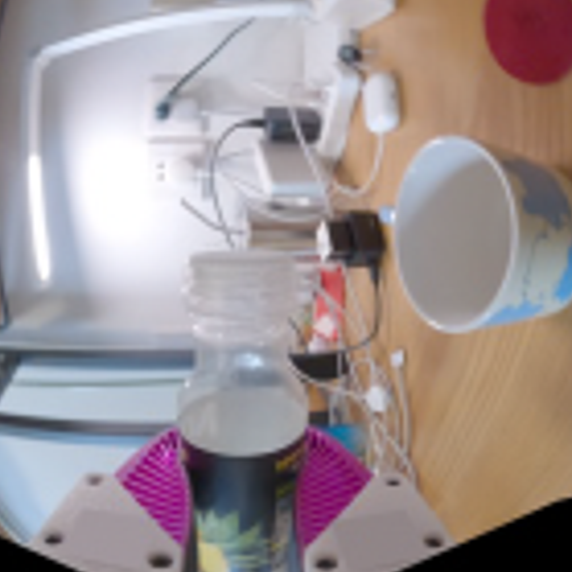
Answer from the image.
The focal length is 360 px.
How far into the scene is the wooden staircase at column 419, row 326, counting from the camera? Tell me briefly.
There isn't a wooden staircase in this view.
Point to a white cup, then give the depth in inches.
column 487, row 232, 7.1 inches
